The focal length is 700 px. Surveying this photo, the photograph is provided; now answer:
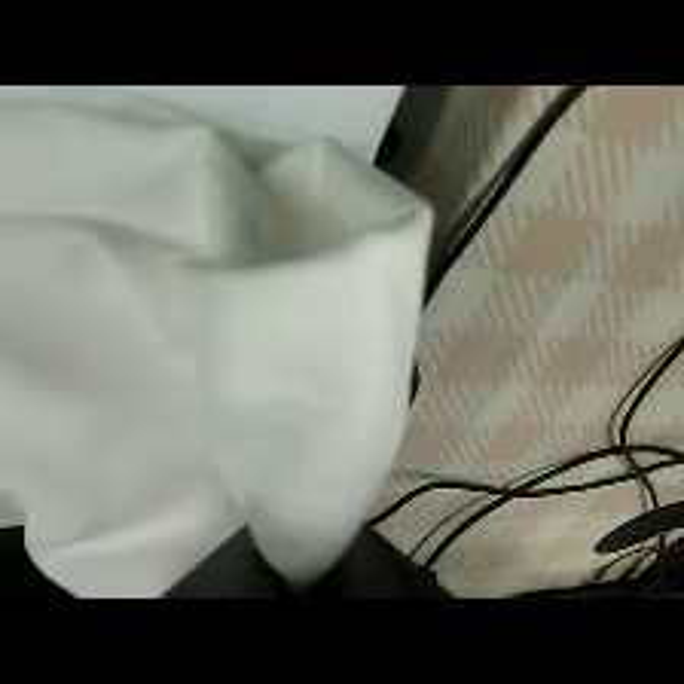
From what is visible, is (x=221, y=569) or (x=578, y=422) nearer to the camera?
(x=221, y=569)

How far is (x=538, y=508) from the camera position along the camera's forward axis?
1.765ft

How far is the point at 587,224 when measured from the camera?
325 millimetres

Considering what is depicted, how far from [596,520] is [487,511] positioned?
13.0 centimetres

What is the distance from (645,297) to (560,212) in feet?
0.326

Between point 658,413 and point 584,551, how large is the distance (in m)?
0.203

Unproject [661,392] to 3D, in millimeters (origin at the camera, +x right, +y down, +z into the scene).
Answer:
(234, 8, 452)

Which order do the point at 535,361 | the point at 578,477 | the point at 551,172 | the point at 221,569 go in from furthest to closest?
the point at 578,477 > the point at 535,361 > the point at 551,172 > the point at 221,569

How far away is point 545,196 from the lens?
12.03 inches

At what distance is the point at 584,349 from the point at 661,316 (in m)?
0.046

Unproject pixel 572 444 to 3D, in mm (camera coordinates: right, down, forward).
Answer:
(185, 43, 470)

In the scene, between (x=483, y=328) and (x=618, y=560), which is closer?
(x=483, y=328)

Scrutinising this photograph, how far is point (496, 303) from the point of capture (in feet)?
1.136

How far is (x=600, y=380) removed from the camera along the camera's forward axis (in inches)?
16.65

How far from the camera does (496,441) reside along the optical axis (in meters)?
0.439

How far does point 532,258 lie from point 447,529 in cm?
25.1

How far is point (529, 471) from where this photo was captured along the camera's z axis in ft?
1.572

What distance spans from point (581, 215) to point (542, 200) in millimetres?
27

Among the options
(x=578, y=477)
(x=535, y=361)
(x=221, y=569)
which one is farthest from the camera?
(x=578, y=477)

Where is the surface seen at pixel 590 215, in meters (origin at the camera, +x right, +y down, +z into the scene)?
(0.135, -0.076, 0.322)

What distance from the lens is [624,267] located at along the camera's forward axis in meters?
0.355

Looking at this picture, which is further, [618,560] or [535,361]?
[618,560]

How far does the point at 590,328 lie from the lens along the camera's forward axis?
1.258ft
